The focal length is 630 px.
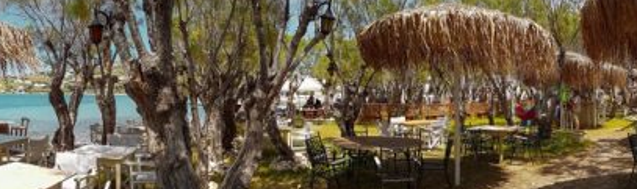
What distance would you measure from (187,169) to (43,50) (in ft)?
43.1

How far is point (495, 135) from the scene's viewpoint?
11.5m

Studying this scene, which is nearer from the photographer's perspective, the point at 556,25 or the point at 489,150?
the point at 489,150

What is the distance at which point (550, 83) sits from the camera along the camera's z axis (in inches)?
693

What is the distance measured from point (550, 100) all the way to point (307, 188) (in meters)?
9.37

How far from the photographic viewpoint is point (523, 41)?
30.6 feet

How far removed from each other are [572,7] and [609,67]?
610 centimetres

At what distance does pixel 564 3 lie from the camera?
15.8 m

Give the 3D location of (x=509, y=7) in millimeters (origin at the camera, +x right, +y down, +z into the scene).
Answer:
(5025, -2346, 17820)

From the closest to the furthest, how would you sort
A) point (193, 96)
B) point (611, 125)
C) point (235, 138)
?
point (193, 96) < point (235, 138) < point (611, 125)

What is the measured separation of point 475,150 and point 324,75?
1331 inches

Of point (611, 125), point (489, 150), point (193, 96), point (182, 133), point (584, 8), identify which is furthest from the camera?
point (611, 125)

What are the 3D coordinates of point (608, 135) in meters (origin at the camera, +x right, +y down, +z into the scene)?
(7.27, 1.05, 17.25)

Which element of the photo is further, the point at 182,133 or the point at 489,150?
the point at 489,150

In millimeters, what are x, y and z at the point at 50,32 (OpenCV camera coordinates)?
(-6975, -1646, 15524)

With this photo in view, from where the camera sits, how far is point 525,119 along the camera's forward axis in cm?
1733

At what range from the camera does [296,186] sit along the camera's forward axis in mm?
9497

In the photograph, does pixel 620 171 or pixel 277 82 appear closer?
pixel 277 82

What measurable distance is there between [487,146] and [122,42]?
8.78 m

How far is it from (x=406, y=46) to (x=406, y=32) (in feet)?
0.83

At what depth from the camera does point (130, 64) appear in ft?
18.1

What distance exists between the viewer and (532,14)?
18.2 m

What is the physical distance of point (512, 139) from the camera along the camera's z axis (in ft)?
40.9
